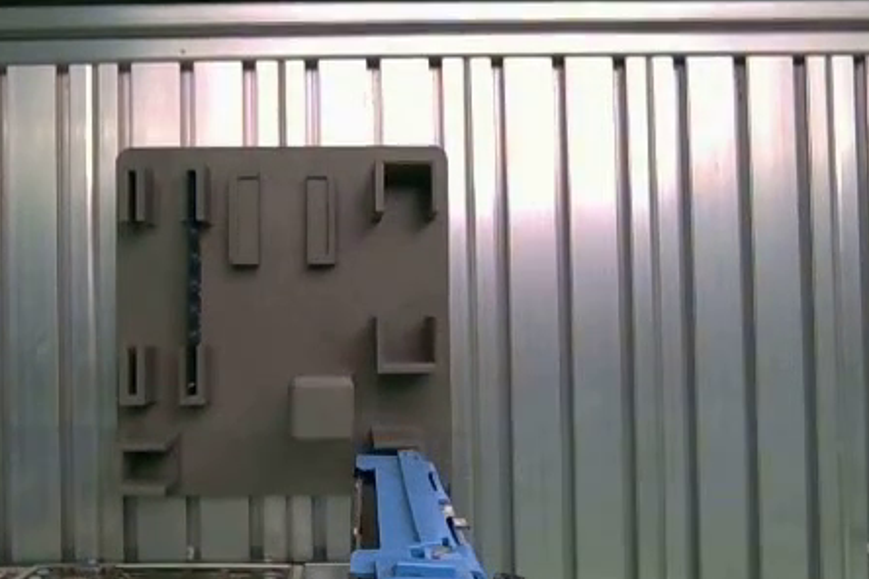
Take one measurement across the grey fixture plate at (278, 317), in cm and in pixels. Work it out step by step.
True size ≈ 21.5 cm
Edges: (279, 146), (285, 492)
Size in the image = sqrt((285 - 279)^2 + (492 - 146)^2) = 346 px
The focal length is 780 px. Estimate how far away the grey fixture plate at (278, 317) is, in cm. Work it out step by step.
Depth = focal length * true size / size in the image = 780 * 21.5 / 346 = 48.5 cm
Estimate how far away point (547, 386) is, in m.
0.492
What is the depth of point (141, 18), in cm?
48.8
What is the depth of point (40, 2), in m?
1.293
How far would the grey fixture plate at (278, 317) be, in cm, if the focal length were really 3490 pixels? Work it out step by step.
Depth = focal length * true size / size in the image = 3490 * 21.5 / 346 = 216.9 cm
